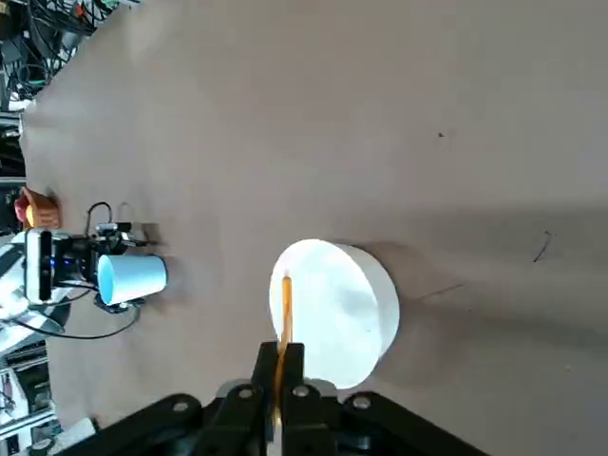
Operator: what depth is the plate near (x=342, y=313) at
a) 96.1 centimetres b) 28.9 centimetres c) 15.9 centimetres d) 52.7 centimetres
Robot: b
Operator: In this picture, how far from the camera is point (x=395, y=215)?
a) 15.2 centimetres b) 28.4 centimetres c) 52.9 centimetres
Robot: b
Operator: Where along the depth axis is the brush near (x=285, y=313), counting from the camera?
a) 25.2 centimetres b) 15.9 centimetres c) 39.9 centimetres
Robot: b
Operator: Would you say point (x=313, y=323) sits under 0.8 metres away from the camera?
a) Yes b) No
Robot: a
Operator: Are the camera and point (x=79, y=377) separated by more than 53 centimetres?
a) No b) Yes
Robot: b
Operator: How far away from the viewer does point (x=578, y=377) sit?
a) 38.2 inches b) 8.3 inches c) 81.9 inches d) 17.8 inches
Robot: b
